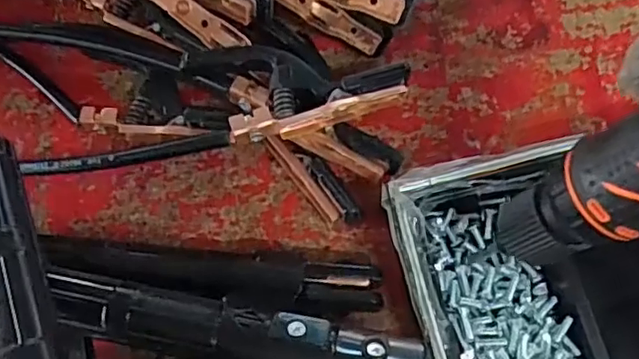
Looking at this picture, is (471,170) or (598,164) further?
(471,170)

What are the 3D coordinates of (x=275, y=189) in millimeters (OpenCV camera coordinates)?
(-25, 6, 344)

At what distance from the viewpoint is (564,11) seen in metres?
0.373

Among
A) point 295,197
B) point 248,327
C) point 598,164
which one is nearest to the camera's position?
point 598,164

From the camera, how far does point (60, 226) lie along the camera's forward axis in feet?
1.121

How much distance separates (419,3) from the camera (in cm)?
37.9

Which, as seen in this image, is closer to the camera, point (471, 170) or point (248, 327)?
point (248, 327)

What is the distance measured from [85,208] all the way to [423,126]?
20.3cm

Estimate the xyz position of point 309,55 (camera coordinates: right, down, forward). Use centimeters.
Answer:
(-0.6, -7.0, 33.8)

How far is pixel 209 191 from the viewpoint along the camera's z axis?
34.5 cm

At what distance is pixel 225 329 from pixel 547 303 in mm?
164

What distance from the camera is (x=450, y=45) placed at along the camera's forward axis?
36.9 cm

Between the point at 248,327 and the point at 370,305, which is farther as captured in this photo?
the point at 370,305

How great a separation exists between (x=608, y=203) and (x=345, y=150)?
5.69 inches

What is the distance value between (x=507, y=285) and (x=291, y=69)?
0.159 metres

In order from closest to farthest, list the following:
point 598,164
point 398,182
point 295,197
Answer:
point 598,164 < point 398,182 < point 295,197

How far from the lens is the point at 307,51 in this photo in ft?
1.109

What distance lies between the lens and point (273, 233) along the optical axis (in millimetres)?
338

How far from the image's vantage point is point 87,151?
1.166 feet

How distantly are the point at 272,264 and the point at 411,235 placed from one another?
0.235ft

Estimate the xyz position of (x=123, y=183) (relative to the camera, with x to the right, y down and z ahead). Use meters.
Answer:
(-0.115, 0.002, 0.348)

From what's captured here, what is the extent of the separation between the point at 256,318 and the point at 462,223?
124 mm

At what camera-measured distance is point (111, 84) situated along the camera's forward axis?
36.6 centimetres
